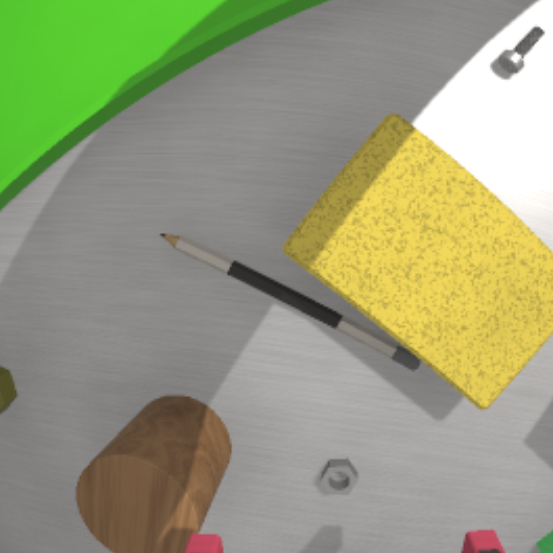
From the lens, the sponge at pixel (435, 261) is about 16.7 cm away.
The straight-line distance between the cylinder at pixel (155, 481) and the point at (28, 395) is 12.4 cm.
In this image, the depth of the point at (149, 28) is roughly 19.8 cm.
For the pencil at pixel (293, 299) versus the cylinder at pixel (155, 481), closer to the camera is the cylinder.
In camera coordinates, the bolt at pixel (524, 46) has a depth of 17.3 cm.
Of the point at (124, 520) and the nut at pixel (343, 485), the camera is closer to the point at (124, 520).
